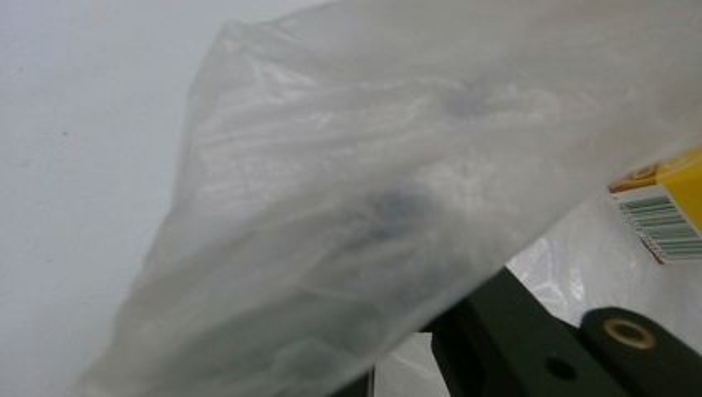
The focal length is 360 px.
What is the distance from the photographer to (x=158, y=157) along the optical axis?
102 millimetres

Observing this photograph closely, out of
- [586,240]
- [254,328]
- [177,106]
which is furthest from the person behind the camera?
[586,240]

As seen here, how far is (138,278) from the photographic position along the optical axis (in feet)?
0.308

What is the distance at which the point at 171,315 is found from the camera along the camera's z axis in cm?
8.3

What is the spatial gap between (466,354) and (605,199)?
144 mm

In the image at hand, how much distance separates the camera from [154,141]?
103mm

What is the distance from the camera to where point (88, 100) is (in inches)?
3.93

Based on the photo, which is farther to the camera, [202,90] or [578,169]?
[578,169]

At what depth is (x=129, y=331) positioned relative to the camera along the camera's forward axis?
78mm

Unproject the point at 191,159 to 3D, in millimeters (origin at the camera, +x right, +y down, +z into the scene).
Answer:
(-40, -10, 90)

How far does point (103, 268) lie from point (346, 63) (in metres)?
0.096

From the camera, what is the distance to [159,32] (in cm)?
11.0

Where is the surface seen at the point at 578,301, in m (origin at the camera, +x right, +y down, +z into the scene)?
(0.088, 0.040, 0.137)

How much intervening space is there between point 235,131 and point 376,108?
53 millimetres

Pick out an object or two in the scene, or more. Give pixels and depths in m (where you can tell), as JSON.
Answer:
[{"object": "carton", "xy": [666, 212], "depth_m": 0.139}, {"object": "film", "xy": [346, 224]}]

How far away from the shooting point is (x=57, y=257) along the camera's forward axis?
0.297 ft

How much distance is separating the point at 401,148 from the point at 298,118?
0.039 metres

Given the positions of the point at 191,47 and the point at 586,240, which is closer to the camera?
the point at 191,47
